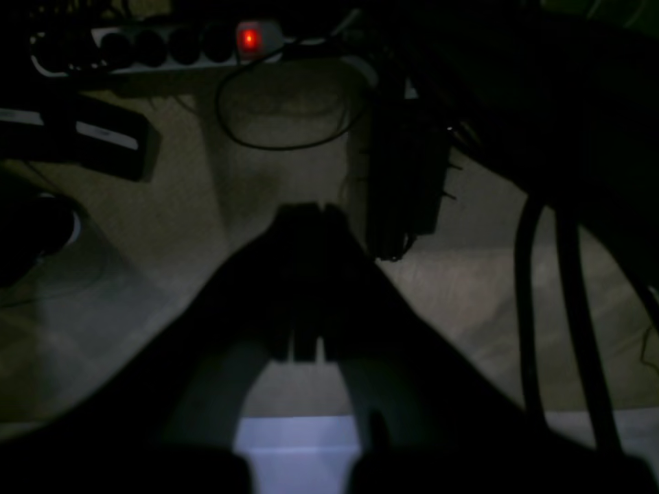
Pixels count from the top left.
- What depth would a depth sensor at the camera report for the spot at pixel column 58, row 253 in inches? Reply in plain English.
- The camera is 28.9 inches from the spot at pixel column 58, row 253.
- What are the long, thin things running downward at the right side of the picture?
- They look like thick black cables or hoses.
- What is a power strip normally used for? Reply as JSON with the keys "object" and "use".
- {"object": "power strip", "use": "supplying electricity to several plugged-in devices from one outlet"}
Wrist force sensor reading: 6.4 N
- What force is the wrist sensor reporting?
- 6.4 N
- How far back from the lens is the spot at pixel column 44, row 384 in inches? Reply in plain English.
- Close to 38.9 inches.
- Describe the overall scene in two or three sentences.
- This is a very dim view of a tiled floor with dark cables and electrical gear scattered around the edges. A small red light glows near the top, and thick black cables hang down on the right. A large dark shape, probably part of the gripper, blocks much of the lower middle.
